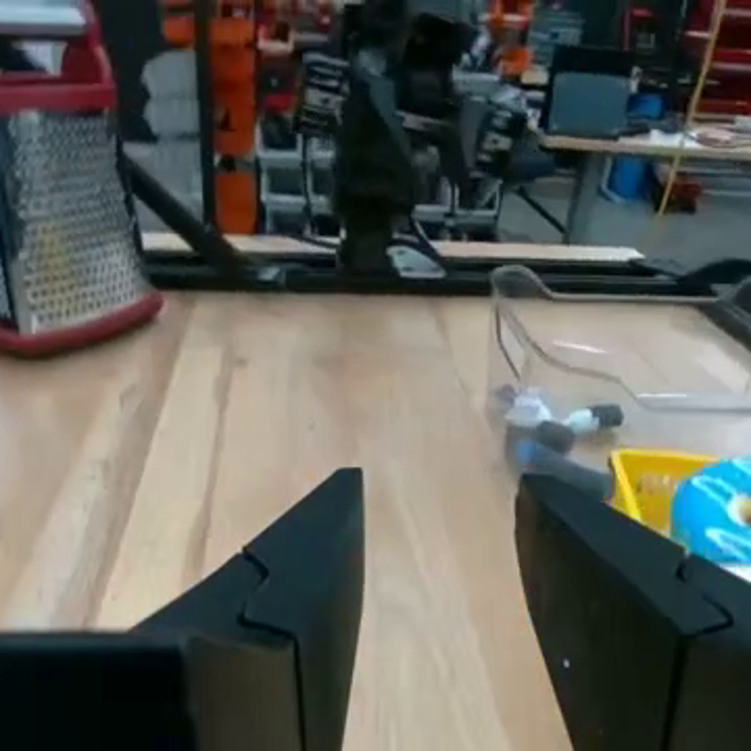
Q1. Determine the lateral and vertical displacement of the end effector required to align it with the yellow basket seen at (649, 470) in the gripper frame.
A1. right: 14.7 centimetres; down: 12.7 centimetres

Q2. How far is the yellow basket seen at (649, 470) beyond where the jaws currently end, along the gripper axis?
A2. 24.5 centimetres

